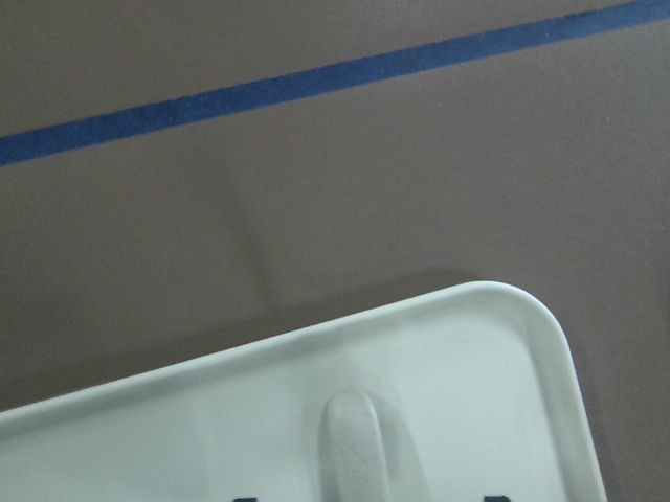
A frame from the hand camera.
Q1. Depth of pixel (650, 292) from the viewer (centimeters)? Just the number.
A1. 20.0

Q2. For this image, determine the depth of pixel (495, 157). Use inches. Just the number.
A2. 7.6

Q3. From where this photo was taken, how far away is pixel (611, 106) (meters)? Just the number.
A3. 0.201

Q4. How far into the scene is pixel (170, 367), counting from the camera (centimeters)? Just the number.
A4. 17.1

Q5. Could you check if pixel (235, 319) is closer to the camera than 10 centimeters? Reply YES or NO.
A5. NO.

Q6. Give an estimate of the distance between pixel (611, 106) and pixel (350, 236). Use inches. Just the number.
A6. 4.8

